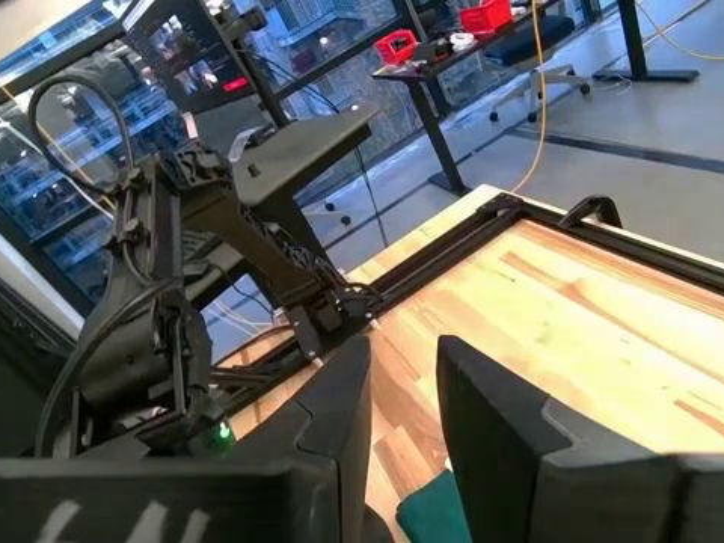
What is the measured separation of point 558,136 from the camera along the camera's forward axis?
311.5cm

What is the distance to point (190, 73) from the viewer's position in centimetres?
134.2

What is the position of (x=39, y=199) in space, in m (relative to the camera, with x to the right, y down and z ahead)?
(-2.215, -0.493, 3.362)

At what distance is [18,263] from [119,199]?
3.433 m

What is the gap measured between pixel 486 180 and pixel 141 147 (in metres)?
2.406

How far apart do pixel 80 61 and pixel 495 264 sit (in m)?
3.535

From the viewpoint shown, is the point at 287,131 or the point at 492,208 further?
the point at 287,131

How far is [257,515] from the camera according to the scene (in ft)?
0.117

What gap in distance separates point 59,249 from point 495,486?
4.010 meters

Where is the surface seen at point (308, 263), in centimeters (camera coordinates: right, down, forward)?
(-7.9, -1.2, 72.6)

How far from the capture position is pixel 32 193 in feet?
10.955

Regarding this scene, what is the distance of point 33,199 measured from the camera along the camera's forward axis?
3.351 meters

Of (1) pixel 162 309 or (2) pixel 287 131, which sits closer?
(1) pixel 162 309

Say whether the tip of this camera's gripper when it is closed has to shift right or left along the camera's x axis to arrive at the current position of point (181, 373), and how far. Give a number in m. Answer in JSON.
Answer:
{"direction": "left", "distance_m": 0.114}

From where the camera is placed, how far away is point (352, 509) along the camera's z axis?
72 millimetres

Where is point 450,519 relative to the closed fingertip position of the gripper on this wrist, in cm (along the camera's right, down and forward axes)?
(7.2, 21.4, 35.0)

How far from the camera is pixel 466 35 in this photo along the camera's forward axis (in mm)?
2526

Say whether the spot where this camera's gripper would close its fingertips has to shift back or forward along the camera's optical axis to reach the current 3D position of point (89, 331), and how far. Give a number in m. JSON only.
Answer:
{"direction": "forward", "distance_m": 0.201}

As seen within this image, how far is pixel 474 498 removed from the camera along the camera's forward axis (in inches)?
3.24

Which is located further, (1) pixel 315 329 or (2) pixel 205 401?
(1) pixel 315 329

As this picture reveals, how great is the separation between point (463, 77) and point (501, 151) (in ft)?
3.089

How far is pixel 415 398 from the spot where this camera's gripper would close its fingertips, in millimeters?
533

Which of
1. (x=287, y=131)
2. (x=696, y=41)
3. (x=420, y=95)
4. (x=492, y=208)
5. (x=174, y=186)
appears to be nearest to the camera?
(x=174, y=186)

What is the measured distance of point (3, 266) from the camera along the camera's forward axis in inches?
120.85

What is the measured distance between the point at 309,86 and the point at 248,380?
3.336 m

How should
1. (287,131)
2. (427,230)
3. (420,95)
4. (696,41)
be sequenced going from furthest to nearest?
(696,41) → (420,95) → (287,131) → (427,230)

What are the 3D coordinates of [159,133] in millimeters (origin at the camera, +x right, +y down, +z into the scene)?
(-1440, -980, 3484)
